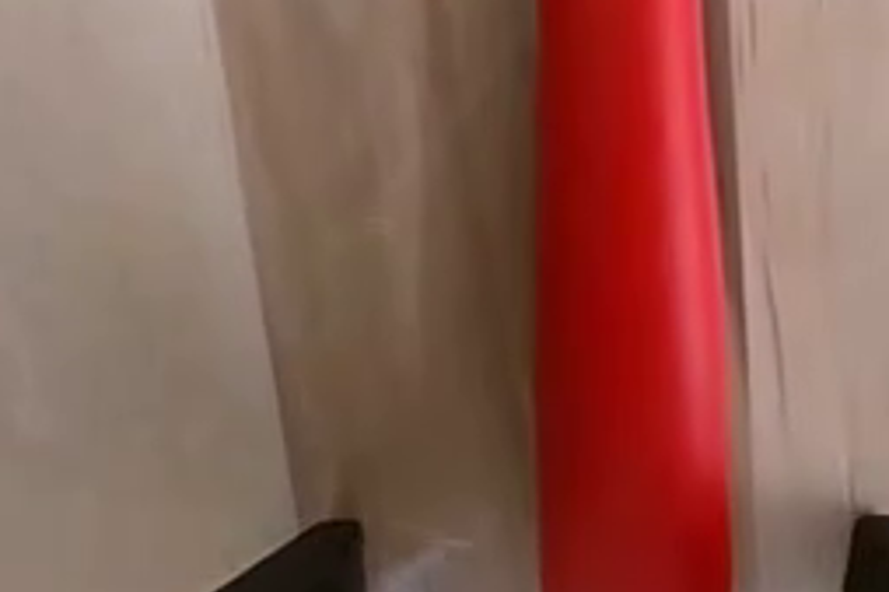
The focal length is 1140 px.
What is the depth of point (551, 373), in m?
0.094
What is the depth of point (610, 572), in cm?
9.6
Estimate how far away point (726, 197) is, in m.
0.102
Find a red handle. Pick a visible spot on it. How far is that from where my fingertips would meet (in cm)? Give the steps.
Where the fingertips would meet: pixel (631, 557), depth ≈ 10.9 cm
Red handle: pixel (635, 537), depth ≈ 9.5 cm
Forward = object depth - fingertip depth = 9.5 - 10.9 = -1.4 cm
Right of the fingertips ≈ -0.1 cm
Down from the fingertips ≈ -0.4 cm
Straight-line distance = √(forward² + right² + down²) = √((-1.4)² + (-0.1)² + (-0.4)²) = 1.5 cm
